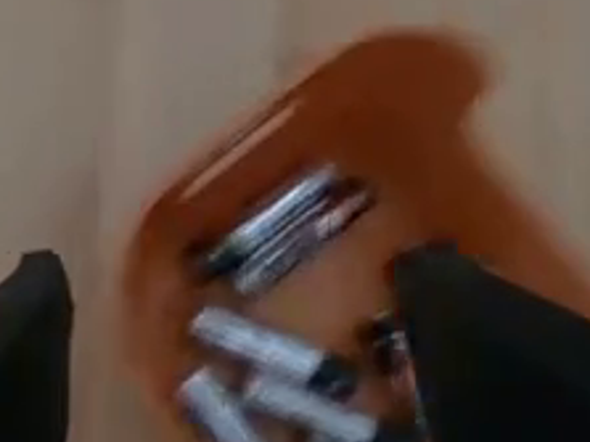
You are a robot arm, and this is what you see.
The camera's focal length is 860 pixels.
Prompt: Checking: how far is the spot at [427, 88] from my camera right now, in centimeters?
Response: 20.6 centimeters

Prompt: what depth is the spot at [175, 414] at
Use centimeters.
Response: 19.9 centimeters

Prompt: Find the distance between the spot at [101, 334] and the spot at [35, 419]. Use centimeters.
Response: 12.5 centimeters

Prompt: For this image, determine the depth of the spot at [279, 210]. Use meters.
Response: 0.218 meters

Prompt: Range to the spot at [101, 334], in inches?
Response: 8.1 inches

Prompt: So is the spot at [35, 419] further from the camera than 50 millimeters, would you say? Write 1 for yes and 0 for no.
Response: 1

